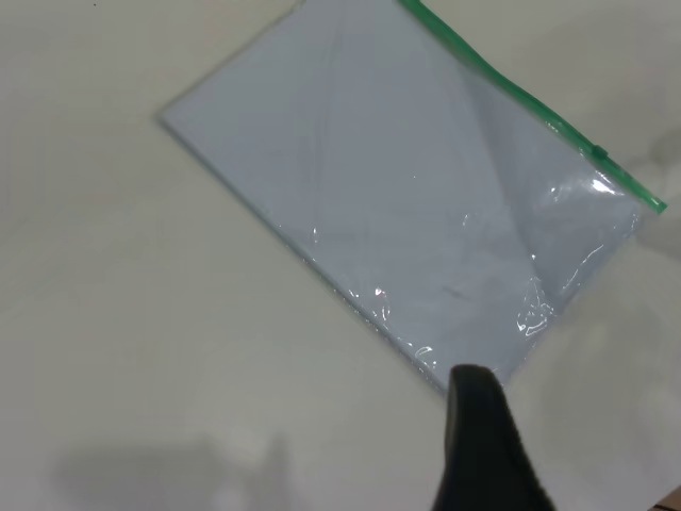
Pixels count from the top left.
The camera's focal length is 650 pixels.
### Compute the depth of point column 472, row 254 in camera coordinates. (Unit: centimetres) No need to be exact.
49 cm

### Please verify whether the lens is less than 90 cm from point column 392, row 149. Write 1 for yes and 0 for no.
1

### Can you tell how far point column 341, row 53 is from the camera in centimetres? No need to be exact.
51 cm

